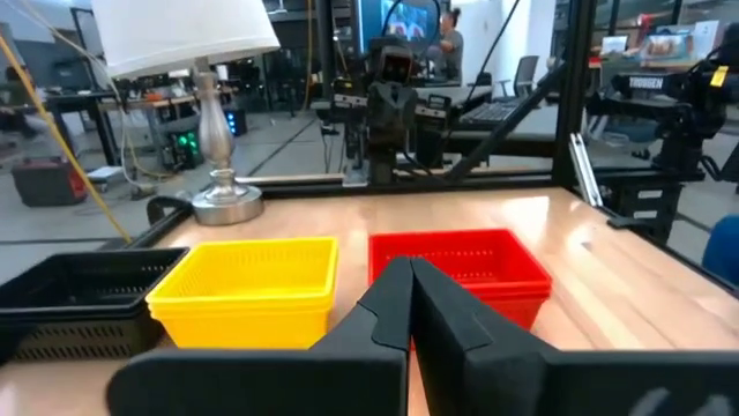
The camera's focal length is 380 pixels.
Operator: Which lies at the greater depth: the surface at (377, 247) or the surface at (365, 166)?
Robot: the surface at (365, 166)
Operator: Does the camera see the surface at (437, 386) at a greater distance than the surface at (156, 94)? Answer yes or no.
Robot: no
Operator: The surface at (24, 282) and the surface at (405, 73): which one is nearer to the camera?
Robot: the surface at (24, 282)
